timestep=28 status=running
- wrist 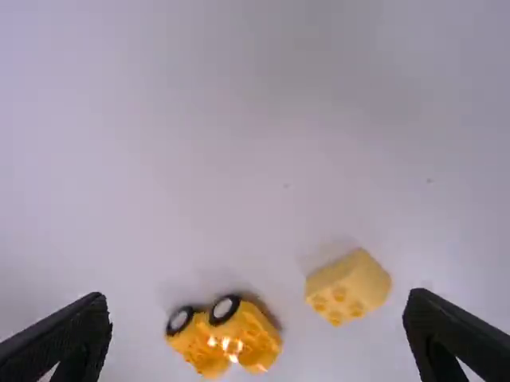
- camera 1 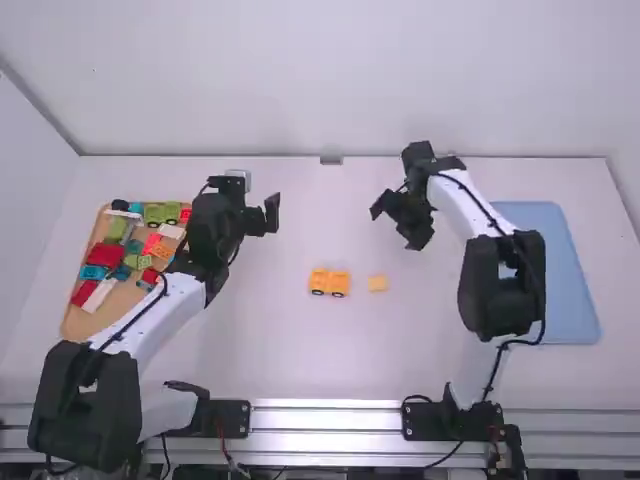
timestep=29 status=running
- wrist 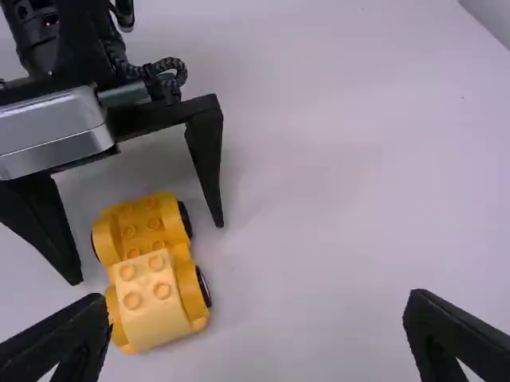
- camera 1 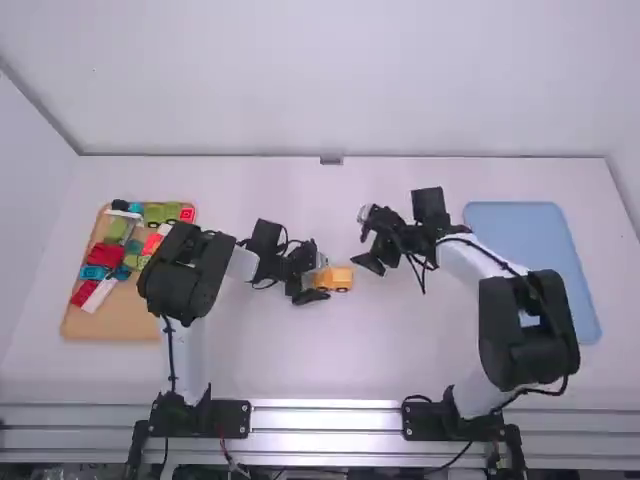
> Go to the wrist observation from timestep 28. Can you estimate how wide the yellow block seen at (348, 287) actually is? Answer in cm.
5.3
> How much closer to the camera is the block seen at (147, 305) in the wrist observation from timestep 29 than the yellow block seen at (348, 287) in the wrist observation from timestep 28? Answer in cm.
2.7
